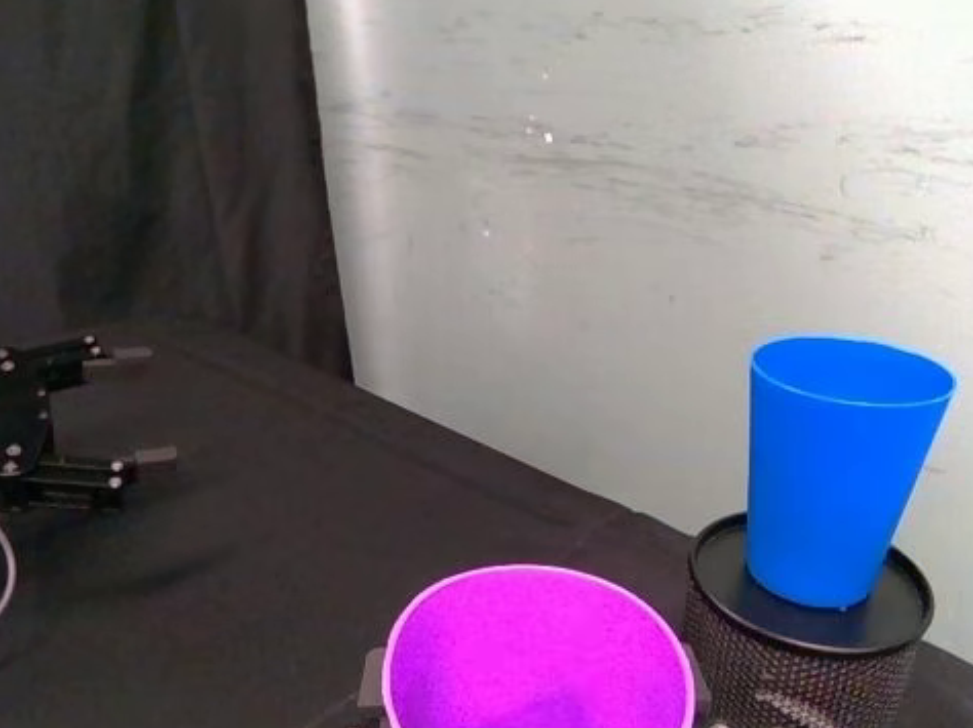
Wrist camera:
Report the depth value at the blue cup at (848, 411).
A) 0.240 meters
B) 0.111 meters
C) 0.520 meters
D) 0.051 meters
A
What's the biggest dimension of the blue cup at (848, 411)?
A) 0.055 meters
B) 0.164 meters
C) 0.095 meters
C
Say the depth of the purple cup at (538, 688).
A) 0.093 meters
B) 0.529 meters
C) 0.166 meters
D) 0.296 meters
C
